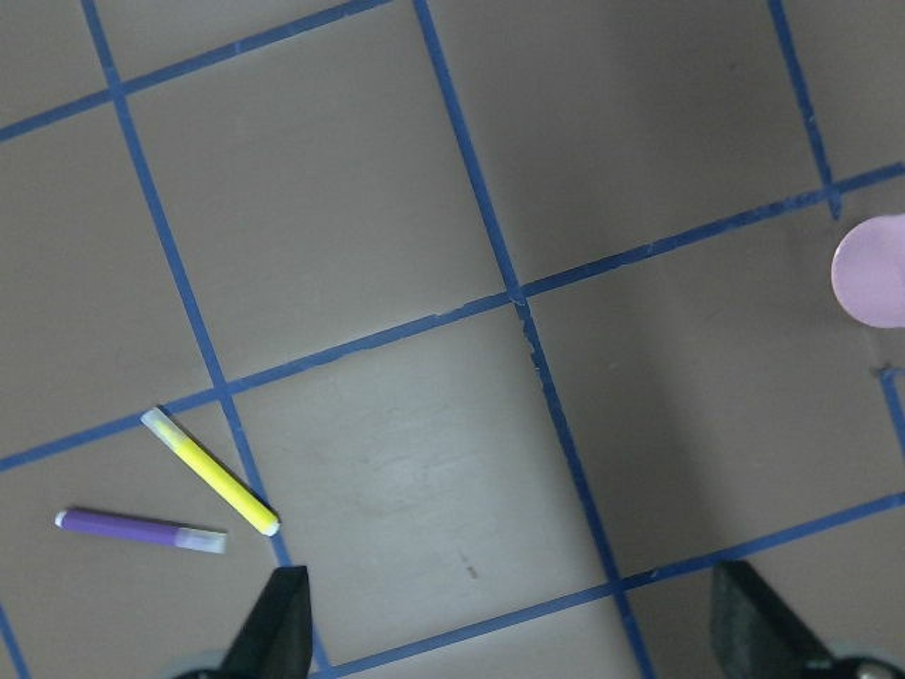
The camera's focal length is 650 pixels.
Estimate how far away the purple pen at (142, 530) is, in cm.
52.0
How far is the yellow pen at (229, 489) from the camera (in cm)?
50.2
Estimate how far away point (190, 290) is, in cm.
50.1
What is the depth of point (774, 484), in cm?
49.2
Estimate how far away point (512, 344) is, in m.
0.493
